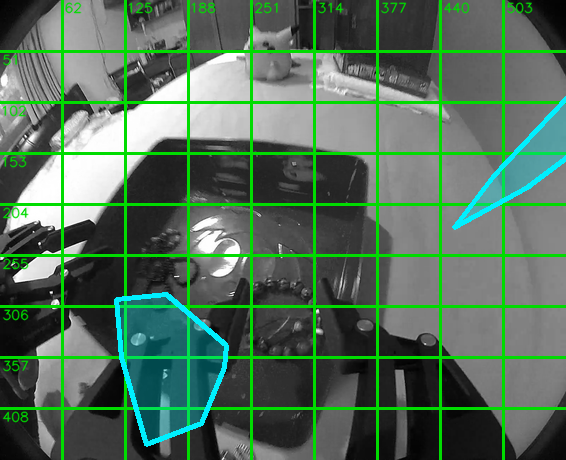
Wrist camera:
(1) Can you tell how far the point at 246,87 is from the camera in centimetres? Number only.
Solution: 44.7
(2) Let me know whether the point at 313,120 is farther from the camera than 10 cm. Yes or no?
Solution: yes
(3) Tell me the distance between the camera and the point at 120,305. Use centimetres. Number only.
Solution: 18.4
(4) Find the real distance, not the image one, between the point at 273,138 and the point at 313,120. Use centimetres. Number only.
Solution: 8.8
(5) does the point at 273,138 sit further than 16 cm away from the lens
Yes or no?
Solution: yes
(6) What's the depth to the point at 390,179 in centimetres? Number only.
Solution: 26.0
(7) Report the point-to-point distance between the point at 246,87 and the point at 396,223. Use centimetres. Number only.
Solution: 46.9
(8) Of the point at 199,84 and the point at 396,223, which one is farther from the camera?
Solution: point at 199,84
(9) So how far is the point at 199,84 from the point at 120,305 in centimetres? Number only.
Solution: 61.8
